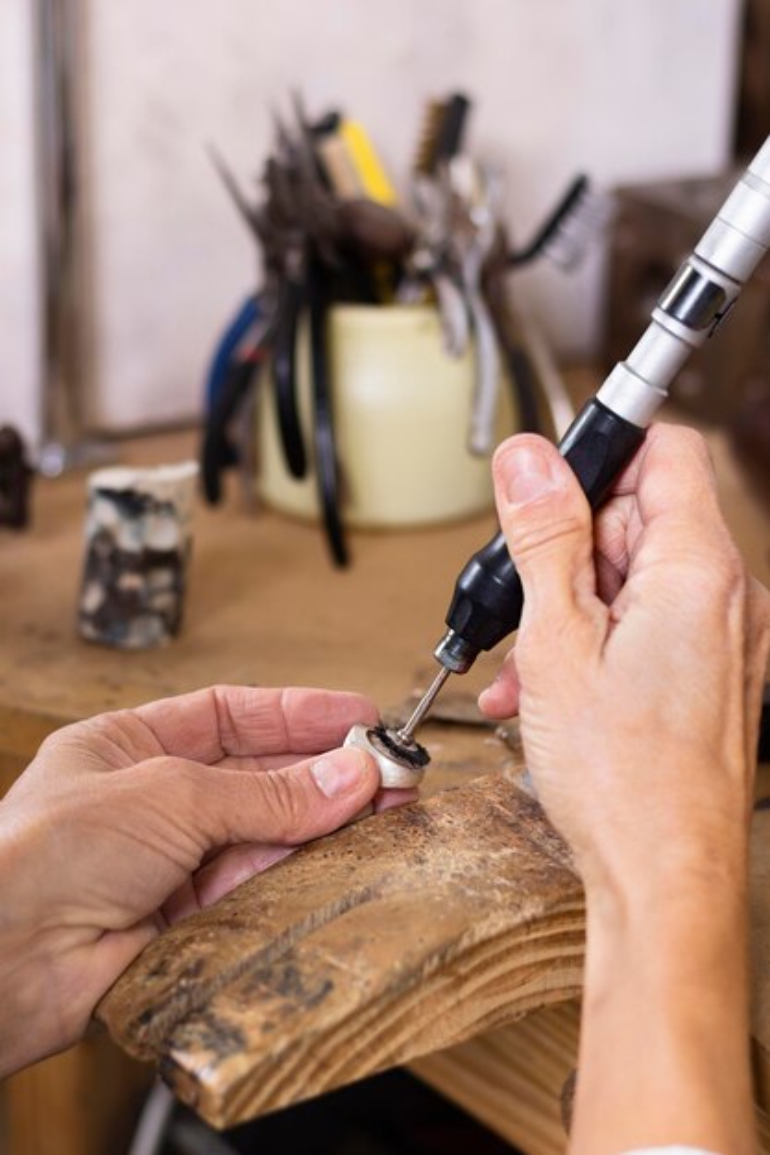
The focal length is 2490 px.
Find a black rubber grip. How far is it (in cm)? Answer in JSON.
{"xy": [493, 563], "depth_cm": 66.0}
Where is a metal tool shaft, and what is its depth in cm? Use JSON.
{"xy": [423, 705], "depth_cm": 69.6}
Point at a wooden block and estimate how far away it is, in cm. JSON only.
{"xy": [359, 956], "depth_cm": 63.2}
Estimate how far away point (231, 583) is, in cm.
90.2
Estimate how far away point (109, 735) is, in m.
0.69
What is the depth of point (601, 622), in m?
0.64
